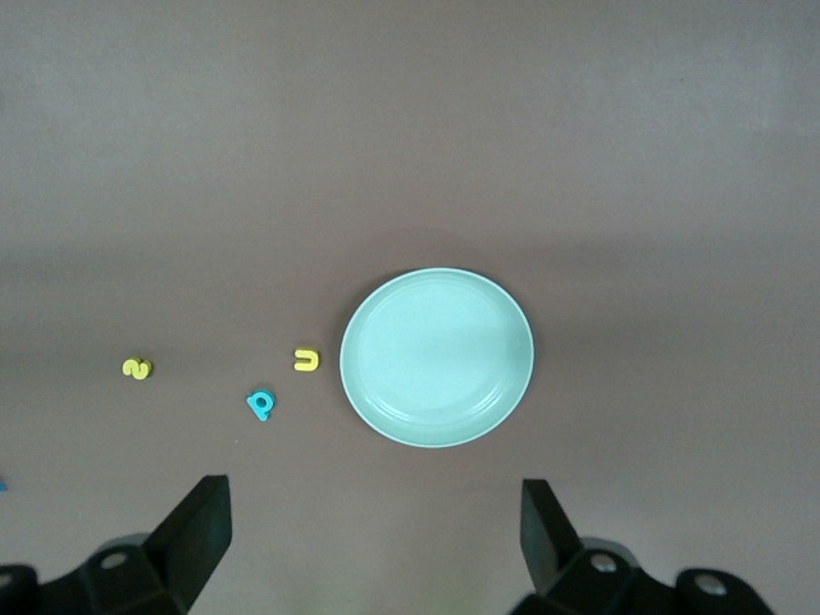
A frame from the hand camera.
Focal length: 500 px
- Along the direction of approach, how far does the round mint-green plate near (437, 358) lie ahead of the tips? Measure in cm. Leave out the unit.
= 36.2
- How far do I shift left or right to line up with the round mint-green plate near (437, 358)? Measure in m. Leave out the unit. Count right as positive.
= 0.040
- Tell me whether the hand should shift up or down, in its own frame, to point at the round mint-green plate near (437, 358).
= down
